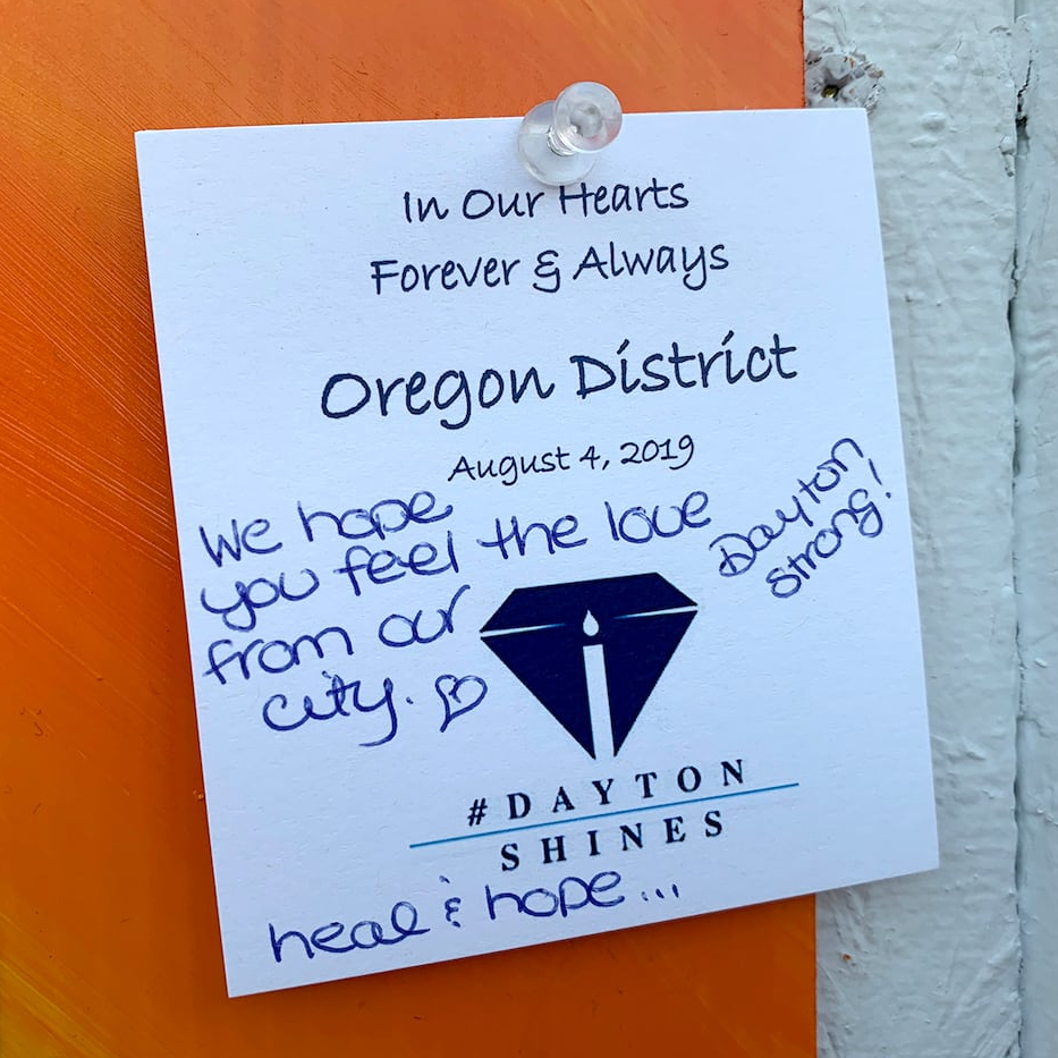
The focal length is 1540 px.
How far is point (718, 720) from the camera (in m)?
0.210
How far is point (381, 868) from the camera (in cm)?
20.0
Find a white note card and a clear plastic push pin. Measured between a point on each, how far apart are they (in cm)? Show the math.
White note card: at (536, 529), depth ~ 20.4 cm
Clear plastic push pin: at (569, 133), depth ~ 19.7 cm
Difference across the image ~ 5.1 cm
Depth difference = 20.4 - 19.7 = 0.7 cm
Distance = sqrt(difference across the image**2 + depth difference**2) = sqrt(5.1**2 + 0.7**2) = 5.1 cm
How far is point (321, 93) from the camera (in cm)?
19.9
